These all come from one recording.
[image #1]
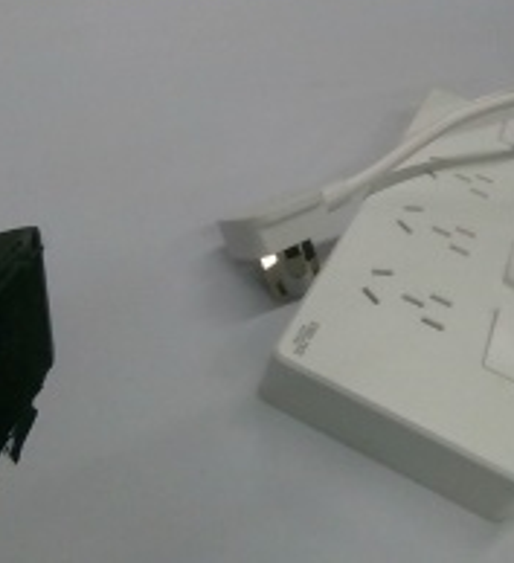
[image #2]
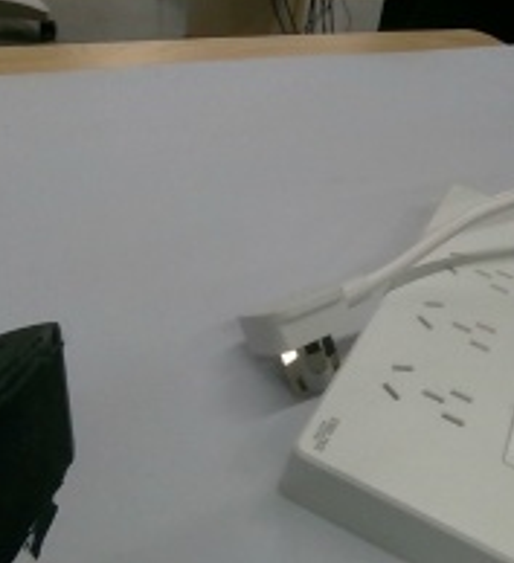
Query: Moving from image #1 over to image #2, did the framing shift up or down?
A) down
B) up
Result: B
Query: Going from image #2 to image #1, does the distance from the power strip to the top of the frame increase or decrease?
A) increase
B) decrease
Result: B
